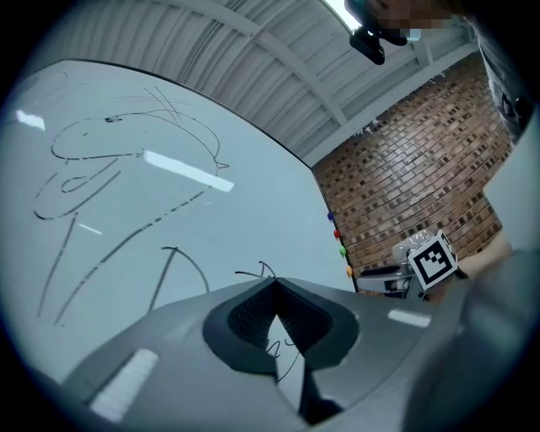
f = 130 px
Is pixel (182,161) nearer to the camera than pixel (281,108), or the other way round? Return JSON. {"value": "pixel (182,161)"}
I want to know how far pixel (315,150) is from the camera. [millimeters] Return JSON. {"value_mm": 1473}
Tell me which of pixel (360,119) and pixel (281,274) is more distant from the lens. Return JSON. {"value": "pixel (360,119)"}
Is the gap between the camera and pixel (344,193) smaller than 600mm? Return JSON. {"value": false}
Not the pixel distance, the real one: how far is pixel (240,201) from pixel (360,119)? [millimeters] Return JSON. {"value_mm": 1703}
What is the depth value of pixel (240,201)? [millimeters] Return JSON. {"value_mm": 184}
